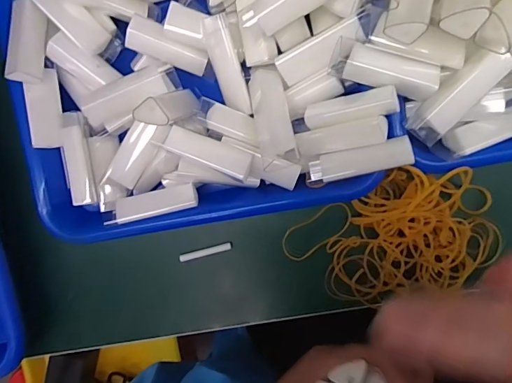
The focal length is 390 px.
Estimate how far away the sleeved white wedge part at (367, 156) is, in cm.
24.7
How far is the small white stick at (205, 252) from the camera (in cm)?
29.8
